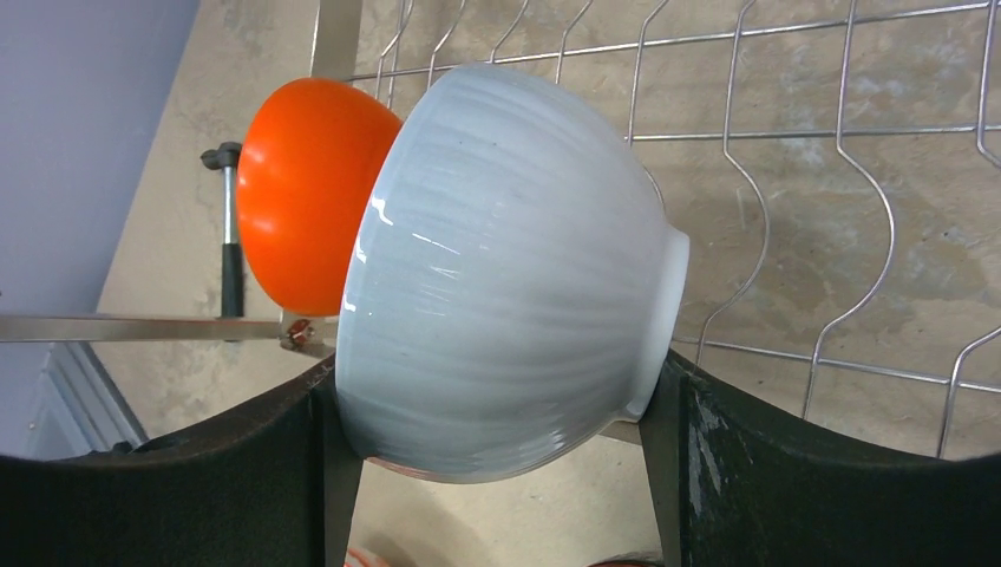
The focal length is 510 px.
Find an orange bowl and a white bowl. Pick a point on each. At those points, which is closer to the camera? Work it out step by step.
Orange bowl: pixel (321, 135), depth ~ 20.3 cm
White bowl: pixel (519, 262), depth ~ 9.6 cm
Depths: 9.6 < 20.3
Closer: white bowl
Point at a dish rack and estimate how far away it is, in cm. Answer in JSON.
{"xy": [797, 109], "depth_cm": 22.9}
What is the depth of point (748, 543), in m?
0.08
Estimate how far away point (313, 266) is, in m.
0.21
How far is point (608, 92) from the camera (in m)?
0.27
